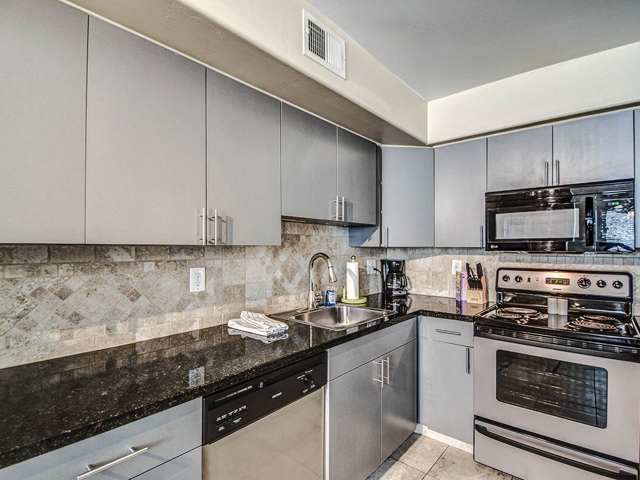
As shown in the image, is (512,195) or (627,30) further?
(512,195)

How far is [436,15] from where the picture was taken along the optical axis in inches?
63.9

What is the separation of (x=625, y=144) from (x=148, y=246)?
8.79 ft

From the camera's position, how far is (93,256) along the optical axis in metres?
1.42

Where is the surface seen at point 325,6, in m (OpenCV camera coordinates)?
(0.03, -1.13, 1.60)

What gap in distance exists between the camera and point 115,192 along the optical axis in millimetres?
1197

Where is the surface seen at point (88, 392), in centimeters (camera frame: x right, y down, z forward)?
(-70, 46, 104)

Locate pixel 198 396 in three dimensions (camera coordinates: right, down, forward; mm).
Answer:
(-384, 498, 1068)

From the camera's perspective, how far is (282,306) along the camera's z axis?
2187 millimetres

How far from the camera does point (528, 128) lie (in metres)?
2.20

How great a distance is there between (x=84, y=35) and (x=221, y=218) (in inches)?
30.2

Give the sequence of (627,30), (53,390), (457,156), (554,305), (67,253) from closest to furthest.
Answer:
(53,390)
(67,253)
(627,30)
(554,305)
(457,156)

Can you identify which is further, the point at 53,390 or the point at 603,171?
the point at 603,171

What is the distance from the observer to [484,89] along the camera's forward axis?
91.4 inches

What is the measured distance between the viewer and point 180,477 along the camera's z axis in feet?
3.37

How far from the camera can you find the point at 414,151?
2.64 meters

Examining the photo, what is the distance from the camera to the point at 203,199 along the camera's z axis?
1.45 m

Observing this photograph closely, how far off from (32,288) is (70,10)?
0.97m

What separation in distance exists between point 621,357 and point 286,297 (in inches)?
72.3

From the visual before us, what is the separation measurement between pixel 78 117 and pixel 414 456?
251cm

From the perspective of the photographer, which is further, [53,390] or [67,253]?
[67,253]

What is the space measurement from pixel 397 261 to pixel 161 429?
2.26 metres

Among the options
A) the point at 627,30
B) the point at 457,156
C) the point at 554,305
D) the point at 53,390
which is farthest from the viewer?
the point at 457,156
